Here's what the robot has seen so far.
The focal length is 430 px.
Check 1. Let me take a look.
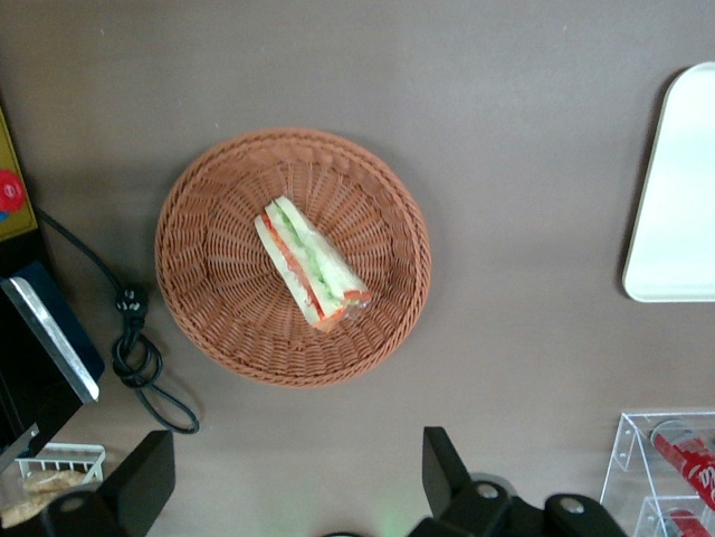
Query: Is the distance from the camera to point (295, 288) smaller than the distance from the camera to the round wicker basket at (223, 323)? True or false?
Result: True.
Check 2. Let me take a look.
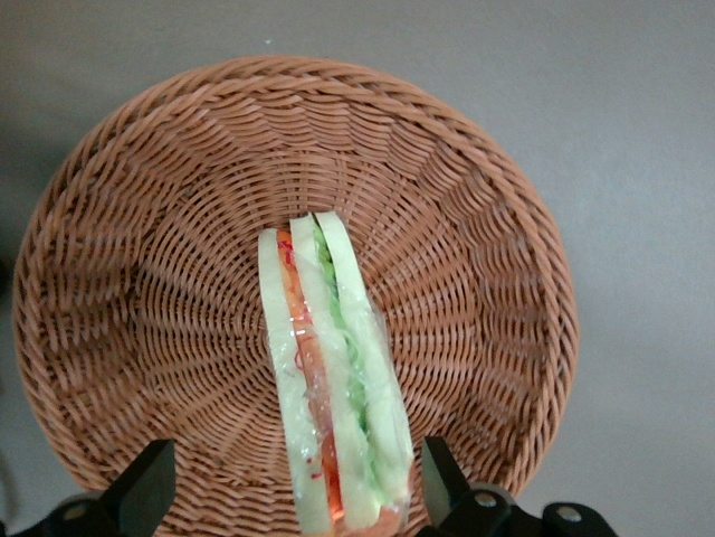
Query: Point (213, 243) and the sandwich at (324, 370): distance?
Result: 0.115 metres.
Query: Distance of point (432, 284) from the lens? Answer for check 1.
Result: 0.527 metres.
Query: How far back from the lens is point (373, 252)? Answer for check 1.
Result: 0.497 metres.
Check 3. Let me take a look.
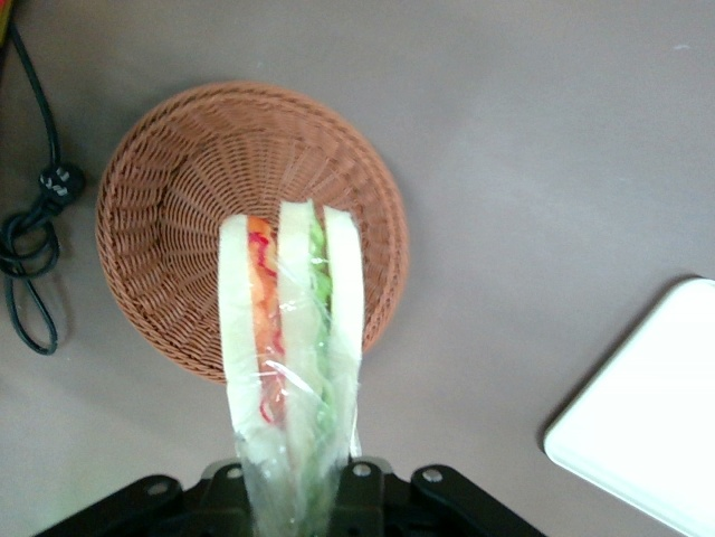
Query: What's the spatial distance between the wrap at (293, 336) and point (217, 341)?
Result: 0.366 metres.
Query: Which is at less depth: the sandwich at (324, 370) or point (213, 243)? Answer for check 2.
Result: The sandwich at (324, 370).
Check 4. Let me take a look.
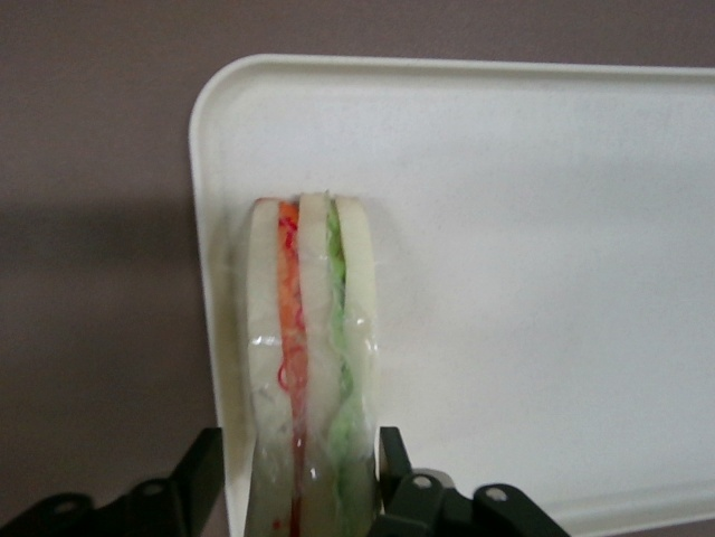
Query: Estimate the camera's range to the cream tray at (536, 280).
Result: 0.230 metres.
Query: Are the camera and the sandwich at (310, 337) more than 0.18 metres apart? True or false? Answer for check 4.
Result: False.
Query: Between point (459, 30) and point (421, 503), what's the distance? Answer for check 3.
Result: 0.405 metres.
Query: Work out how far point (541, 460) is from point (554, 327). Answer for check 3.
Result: 0.174 metres.
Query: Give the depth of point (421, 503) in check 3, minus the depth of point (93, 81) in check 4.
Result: -0.074 metres.
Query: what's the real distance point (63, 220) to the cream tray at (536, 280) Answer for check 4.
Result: 0.228 metres.
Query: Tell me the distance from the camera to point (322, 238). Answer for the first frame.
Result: 0.451 metres.
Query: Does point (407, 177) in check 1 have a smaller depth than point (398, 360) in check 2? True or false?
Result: False.
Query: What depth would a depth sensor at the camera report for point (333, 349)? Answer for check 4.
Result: 0.141 metres.
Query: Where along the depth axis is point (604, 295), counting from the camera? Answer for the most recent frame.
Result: 0.240 metres.
